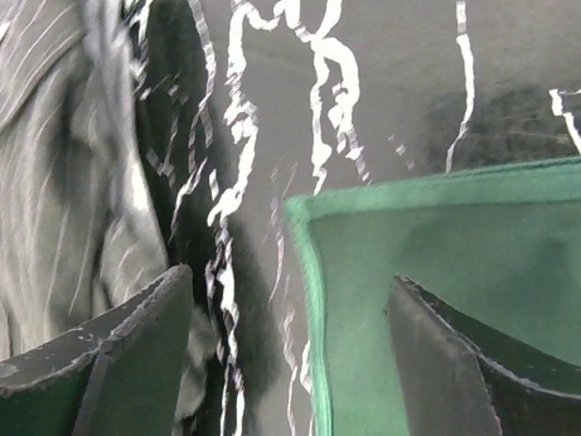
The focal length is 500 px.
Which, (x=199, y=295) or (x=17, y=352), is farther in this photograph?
(x=17, y=352)

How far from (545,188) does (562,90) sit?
0.026m

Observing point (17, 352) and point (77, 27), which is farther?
point (17, 352)

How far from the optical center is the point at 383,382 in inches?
6.59

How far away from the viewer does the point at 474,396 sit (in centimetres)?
7.8

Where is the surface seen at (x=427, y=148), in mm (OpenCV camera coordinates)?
(43, -22, 154)

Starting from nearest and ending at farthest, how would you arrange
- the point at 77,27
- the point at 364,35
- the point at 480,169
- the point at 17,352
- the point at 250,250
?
the point at 480,169 < the point at 364,35 < the point at 250,250 < the point at 77,27 < the point at 17,352

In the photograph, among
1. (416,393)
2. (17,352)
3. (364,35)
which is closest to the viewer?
(416,393)

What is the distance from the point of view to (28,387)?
66mm

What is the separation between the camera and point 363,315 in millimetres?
172

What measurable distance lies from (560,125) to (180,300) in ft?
0.369

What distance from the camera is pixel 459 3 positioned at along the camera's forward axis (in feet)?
0.477

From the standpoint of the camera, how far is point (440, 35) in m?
0.150

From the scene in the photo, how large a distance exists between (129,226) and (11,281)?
8.6 centimetres

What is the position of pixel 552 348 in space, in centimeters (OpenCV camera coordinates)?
(7.0, 3.5, 13.1)

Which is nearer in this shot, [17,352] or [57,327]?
[57,327]

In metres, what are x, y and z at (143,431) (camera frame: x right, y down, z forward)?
(-0.031, 0.045, 0.103)

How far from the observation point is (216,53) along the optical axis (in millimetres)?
221

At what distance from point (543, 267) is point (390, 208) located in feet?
0.164

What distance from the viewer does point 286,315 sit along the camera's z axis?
199 mm

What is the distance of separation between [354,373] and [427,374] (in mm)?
74

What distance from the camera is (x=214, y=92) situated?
0.222 m

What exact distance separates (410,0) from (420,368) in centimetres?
11.2
